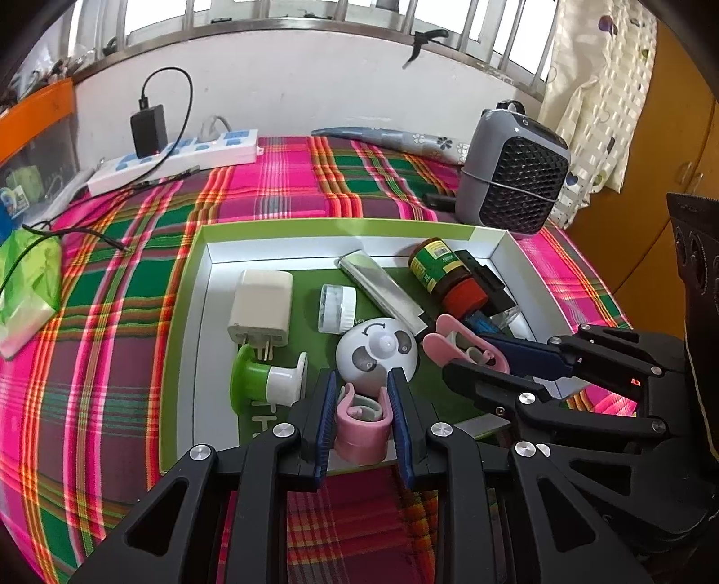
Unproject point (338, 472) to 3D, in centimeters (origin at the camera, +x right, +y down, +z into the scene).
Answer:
(-1.0, 7.9, 11.3)

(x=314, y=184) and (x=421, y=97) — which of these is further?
(x=421, y=97)

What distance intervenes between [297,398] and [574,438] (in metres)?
0.112

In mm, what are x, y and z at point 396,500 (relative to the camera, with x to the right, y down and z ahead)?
(18, 94, 109)

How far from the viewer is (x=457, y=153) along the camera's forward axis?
0.356 meters

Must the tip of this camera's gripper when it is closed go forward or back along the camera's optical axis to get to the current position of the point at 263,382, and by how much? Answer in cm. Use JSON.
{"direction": "back", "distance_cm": 2.1}

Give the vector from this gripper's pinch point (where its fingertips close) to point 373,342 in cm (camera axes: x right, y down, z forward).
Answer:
(0.8, -1.6, 0.5)

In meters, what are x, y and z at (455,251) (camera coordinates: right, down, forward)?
(0.073, -0.040, 0.196)

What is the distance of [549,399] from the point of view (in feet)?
0.299

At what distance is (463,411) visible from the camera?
5.60 inches

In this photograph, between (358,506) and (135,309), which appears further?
(135,309)

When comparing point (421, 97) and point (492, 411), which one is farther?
point (421, 97)

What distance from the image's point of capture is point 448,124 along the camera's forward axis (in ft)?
1.727

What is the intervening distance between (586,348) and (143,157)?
474mm

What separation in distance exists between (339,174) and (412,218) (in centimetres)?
11.1

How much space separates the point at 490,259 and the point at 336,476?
217 millimetres

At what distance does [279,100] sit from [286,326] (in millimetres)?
482

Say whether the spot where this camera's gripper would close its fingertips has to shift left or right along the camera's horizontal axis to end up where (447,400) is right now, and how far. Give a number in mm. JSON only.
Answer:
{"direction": "right", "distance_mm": 51}

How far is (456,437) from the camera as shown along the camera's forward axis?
73 millimetres

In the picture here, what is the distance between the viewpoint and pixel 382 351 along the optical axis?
0.136 m

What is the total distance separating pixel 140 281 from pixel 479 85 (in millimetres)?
729

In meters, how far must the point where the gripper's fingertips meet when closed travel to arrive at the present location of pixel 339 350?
0.017

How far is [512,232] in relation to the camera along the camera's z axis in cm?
25.1

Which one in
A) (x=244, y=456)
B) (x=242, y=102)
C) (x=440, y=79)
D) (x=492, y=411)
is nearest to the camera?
(x=244, y=456)

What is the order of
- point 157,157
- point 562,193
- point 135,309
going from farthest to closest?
point 562,193, point 157,157, point 135,309

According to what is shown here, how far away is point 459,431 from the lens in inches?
2.98

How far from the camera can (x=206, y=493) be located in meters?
0.050
